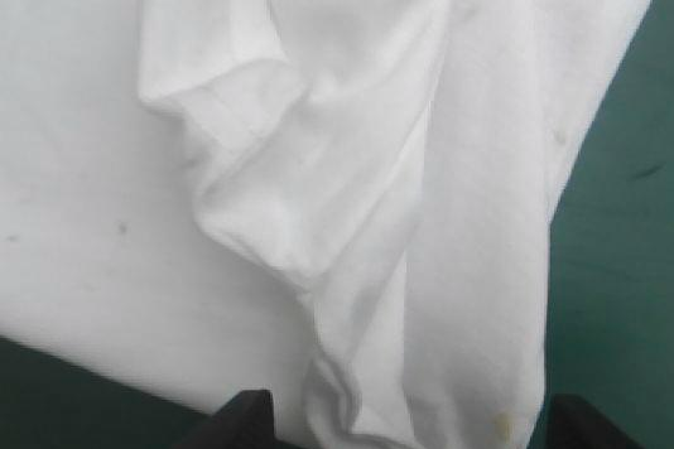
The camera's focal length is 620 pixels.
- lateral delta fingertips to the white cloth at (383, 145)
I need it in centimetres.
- left by 0.6 cm
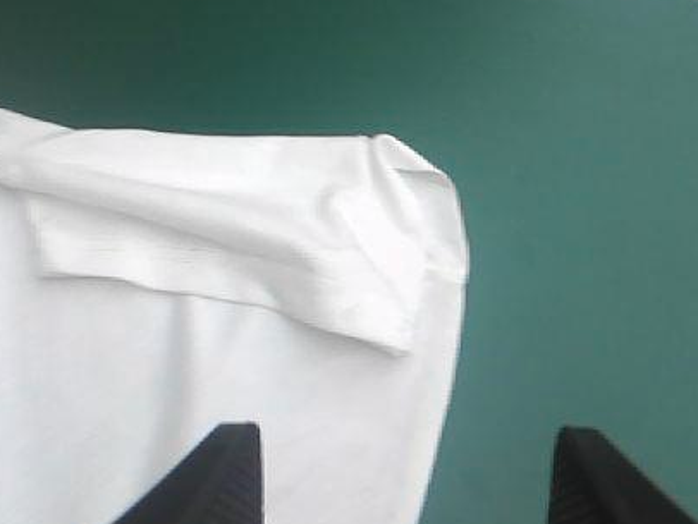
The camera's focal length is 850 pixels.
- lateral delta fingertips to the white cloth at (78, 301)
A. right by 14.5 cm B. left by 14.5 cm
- B.
